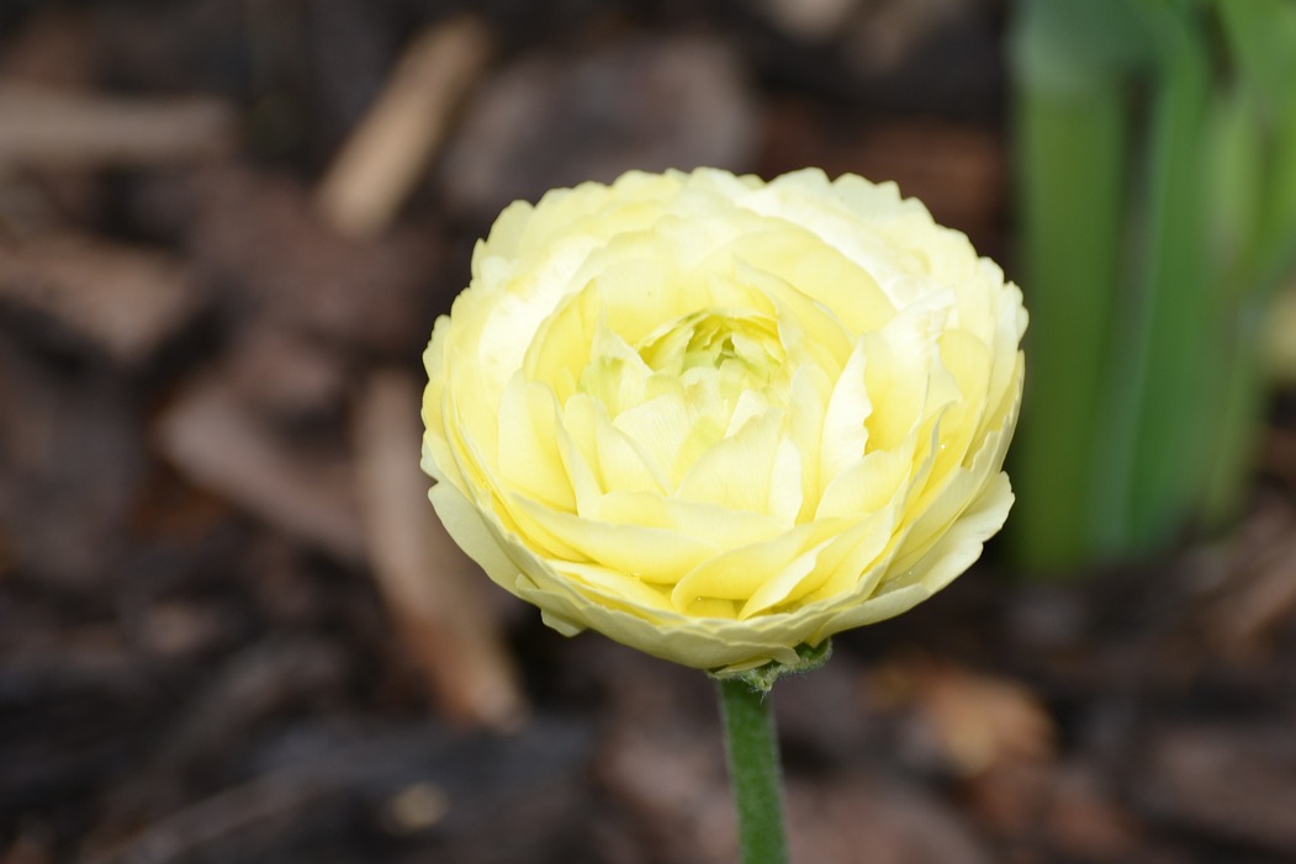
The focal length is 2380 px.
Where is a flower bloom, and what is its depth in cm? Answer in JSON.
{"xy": [725, 412], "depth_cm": 27.1}
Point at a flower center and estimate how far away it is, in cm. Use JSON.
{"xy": [717, 345], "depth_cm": 27.6}
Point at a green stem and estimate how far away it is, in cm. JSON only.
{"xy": [762, 825], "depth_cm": 29.1}
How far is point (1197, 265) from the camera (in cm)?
43.0
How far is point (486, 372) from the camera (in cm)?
26.8
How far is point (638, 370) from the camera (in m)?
0.268
